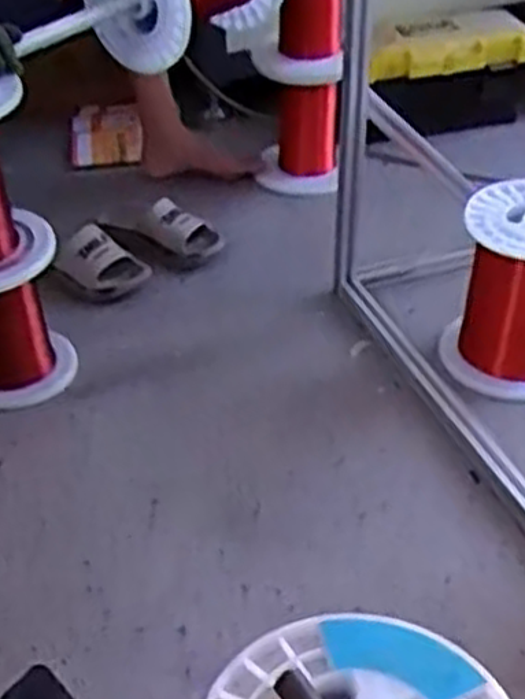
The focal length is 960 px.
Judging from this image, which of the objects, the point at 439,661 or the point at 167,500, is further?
the point at 167,500

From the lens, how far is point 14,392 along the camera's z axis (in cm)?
138.2

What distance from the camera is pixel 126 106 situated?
2098 mm

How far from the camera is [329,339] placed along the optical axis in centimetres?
148.6

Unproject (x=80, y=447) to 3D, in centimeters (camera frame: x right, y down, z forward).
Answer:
(-25.9, 13.9, 134.0)

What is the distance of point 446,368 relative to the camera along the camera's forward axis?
1425 millimetres

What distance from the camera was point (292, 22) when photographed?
168.6cm

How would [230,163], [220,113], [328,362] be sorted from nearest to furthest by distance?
[328,362], [220,113], [230,163]

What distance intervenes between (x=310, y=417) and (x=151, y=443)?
0.233 metres

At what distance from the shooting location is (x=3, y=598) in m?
1.079

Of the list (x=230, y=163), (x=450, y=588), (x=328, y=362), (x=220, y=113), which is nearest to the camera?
(x=450, y=588)

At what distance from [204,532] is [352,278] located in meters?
0.529

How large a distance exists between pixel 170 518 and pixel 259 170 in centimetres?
84.0

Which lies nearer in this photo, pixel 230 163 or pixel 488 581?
pixel 488 581

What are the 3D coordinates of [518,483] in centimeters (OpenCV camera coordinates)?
(33.3, 17.5, 126.3)

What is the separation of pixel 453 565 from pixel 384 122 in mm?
962

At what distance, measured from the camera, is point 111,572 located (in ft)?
3.810

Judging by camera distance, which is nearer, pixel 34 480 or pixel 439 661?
pixel 439 661

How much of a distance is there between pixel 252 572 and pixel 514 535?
0.322 metres

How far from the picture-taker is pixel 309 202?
5.825ft

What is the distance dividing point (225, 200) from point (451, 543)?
2.998ft

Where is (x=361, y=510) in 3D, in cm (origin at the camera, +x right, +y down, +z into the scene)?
(12.3, 20.2, 119.6)

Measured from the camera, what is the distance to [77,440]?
4.428 feet
